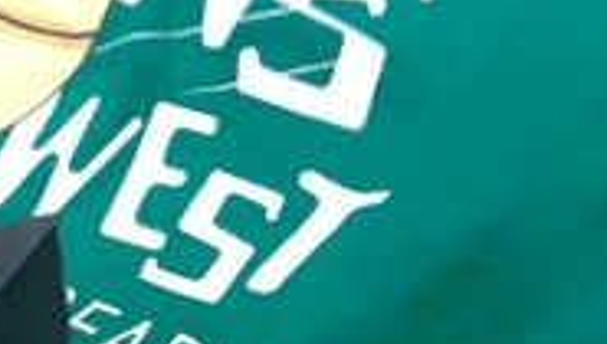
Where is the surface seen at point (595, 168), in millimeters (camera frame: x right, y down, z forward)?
(57, -1, 138)

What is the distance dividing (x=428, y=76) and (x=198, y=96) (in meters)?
0.048

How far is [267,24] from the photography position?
6.17 inches

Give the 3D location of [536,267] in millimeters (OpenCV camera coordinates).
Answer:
(41, 17, 126)

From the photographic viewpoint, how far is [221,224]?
0.130m

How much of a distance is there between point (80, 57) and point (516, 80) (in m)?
0.092

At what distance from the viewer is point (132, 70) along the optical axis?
149mm

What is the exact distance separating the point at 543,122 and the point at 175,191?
0.074 metres

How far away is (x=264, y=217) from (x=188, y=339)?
0.026 metres

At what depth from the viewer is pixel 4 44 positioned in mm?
154

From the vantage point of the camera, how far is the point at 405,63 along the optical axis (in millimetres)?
152

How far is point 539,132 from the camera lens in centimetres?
14.2

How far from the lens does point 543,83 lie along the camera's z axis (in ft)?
0.489

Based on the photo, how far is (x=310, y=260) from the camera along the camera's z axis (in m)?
0.126

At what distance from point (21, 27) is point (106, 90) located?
2.8 centimetres

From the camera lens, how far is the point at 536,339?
0.119 meters

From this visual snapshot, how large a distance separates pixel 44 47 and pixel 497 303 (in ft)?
0.349

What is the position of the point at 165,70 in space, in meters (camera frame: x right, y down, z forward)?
(-0.029, -0.021, 0.149)
